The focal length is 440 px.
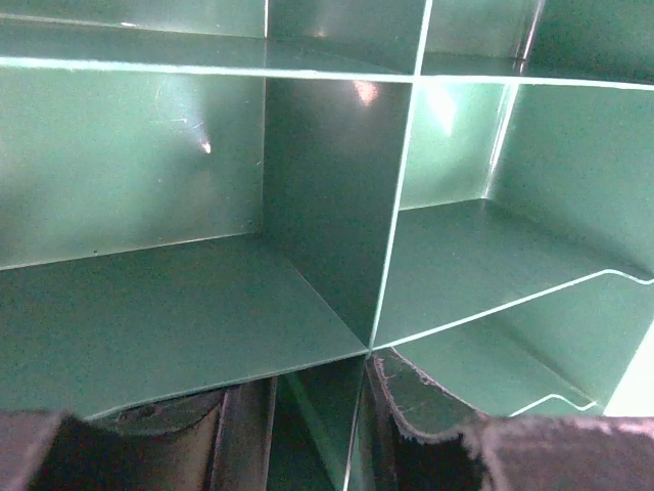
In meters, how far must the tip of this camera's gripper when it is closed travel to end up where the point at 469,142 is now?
0.100

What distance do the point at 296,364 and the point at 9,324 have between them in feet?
0.218

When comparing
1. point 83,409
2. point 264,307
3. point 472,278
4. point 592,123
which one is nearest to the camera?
point 83,409

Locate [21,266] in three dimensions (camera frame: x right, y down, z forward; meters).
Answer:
(-0.083, 0.006, 0.122)

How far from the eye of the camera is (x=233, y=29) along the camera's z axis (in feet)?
0.395

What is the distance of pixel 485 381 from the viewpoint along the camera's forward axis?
17.3 centimetres

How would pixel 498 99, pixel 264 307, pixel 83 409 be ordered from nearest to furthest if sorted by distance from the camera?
pixel 83 409
pixel 264 307
pixel 498 99

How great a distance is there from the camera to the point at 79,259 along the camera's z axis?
12.7cm

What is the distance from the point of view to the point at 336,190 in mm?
105

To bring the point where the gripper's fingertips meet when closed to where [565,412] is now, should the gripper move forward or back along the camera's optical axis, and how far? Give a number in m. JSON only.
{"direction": "forward", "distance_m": 0.020}

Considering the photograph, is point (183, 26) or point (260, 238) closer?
point (183, 26)

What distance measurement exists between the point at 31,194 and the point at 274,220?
2.58 inches

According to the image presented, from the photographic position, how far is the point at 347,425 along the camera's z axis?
0.366 feet

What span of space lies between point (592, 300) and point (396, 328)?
0.107 m

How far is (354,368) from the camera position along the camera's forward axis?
0.105 m

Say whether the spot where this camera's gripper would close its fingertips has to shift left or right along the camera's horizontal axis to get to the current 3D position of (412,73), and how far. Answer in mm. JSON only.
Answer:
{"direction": "right", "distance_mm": 18}

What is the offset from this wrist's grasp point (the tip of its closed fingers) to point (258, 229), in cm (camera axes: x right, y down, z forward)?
(-2.0, -3.0, 0.2)

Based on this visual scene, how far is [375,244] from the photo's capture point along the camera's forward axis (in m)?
0.095

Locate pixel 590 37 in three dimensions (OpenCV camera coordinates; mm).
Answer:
(96, -76, 156)

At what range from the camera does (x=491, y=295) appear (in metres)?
0.128

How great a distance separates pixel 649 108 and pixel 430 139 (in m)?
0.074

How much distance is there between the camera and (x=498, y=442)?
3.1 centimetres

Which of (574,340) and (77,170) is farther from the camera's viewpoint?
(574,340)

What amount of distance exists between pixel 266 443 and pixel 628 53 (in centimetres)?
17.0

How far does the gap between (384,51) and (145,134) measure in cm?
7.3

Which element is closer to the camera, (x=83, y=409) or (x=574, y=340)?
(x=83, y=409)

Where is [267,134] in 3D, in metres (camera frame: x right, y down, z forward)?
(-0.018, -0.034, 0.135)
